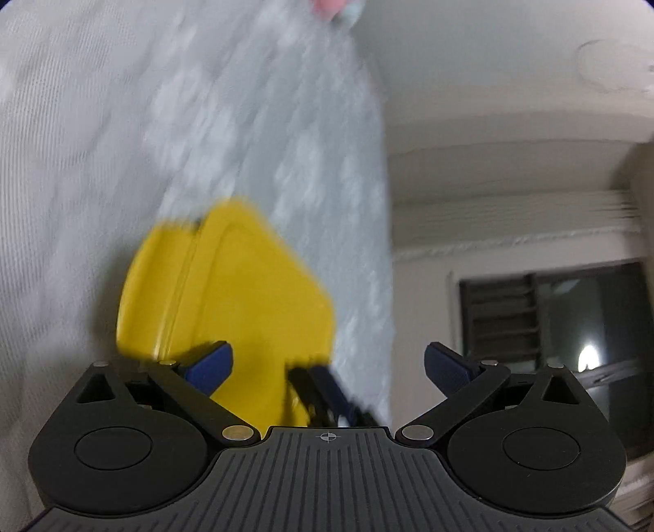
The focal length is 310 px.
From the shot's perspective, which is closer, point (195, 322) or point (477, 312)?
point (195, 322)

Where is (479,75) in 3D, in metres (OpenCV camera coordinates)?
(0.651, -0.849, 0.994)

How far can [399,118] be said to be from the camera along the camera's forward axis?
128.2cm

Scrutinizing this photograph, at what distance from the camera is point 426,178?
1.65 m

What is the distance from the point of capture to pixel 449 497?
0.136ft

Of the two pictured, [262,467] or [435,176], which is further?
[435,176]

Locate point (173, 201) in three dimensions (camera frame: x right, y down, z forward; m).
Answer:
(-0.108, -0.049, 0.191)

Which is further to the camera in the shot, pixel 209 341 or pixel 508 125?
pixel 508 125

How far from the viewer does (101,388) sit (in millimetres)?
70

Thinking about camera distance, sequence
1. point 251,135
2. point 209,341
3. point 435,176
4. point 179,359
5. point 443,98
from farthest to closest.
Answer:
point 435,176
point 443,98
point 251,135
point 209,341
point 179,359

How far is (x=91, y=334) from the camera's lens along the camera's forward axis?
0.409 ft

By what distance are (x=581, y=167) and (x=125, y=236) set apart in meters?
2.10

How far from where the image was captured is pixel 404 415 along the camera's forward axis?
1509 mm

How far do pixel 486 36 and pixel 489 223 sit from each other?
1.10 m

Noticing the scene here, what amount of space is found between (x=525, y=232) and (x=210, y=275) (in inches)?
74.66

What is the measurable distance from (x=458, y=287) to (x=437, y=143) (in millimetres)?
824

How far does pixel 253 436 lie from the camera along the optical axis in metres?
0.06

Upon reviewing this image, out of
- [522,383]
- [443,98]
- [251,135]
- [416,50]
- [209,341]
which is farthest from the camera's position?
[443,98]

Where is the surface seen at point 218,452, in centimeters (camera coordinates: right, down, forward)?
(-2.6, 4.2, 5.9)

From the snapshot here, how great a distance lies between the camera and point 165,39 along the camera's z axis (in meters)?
0.16

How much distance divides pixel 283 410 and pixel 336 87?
0.66 metres

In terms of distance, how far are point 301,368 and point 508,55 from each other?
141.2 cm

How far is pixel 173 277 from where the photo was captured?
0.12m
